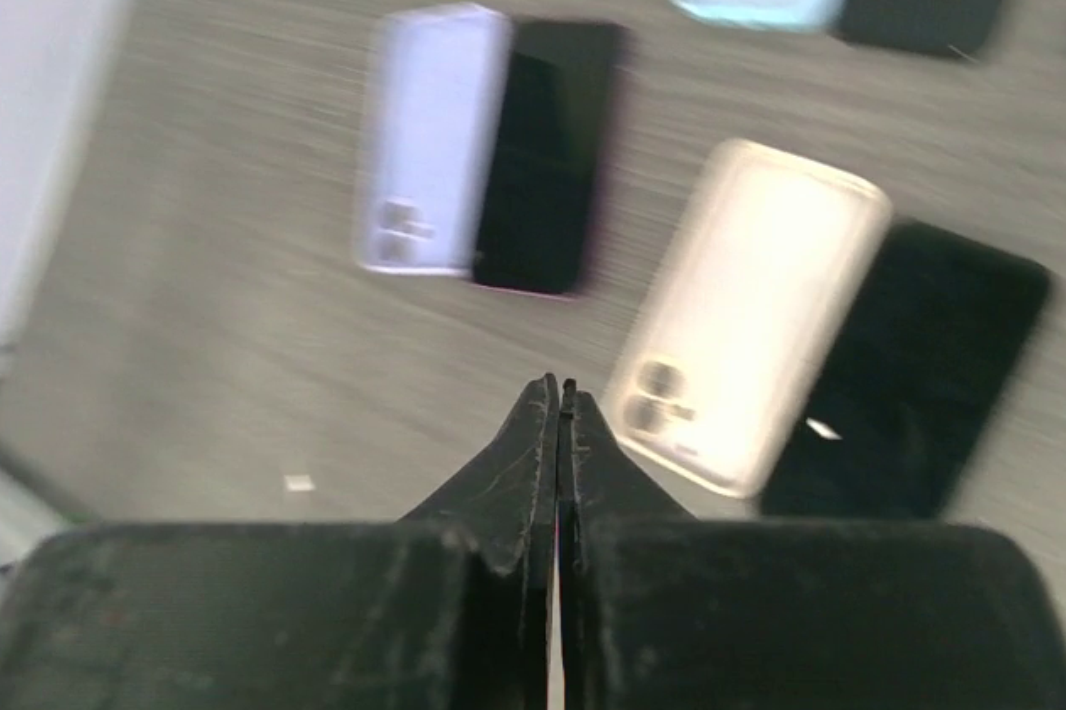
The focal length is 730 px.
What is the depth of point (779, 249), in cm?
33.1
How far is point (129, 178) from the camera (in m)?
0.522
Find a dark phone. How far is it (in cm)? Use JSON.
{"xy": [531, 235], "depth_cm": 37.7}
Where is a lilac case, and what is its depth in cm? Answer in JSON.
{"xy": [436, 81], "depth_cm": 41.8}
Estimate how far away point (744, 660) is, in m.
0.030
